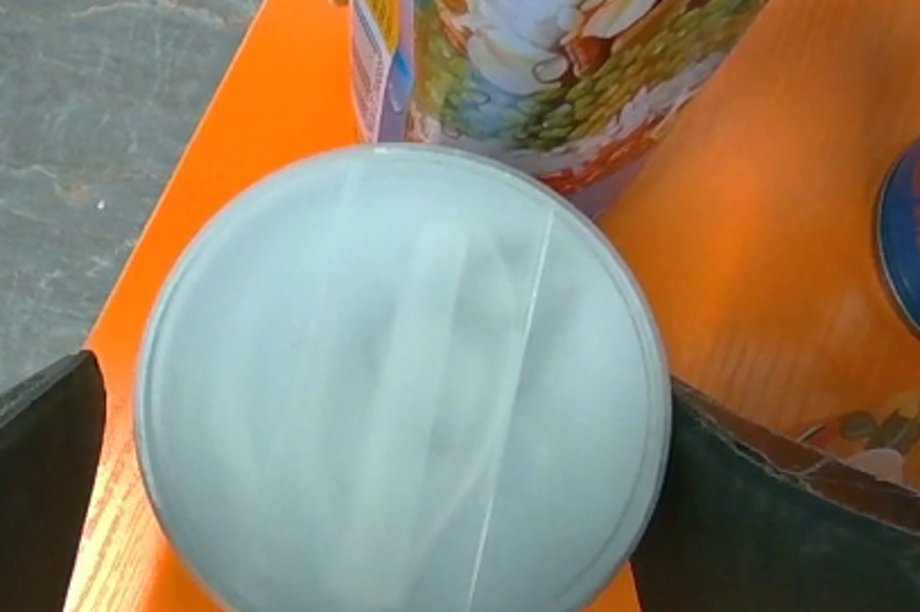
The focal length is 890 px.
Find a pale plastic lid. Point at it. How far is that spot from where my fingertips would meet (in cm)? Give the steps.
Where the fingertips would meet: pixel (348, 384), depth ≈ 14.9 cm
Pale plastic lid: pixel (401, 396), depth ≈ 11.0 cm
Ahead = object depth - fingertip depth = 11.0 - 14.9 = -3.9 cm
Right of the fingertips ≈ 0.7 cm
Down from the fingertips ≈ -0.3 cm
Distance = √(ahead² + right² + down²) = √((-3.9)² + 0.7² + (-0.3)²) = 4.0 cm
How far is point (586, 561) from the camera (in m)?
0.106
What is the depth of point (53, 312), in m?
0.546
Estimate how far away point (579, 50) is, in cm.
10.9
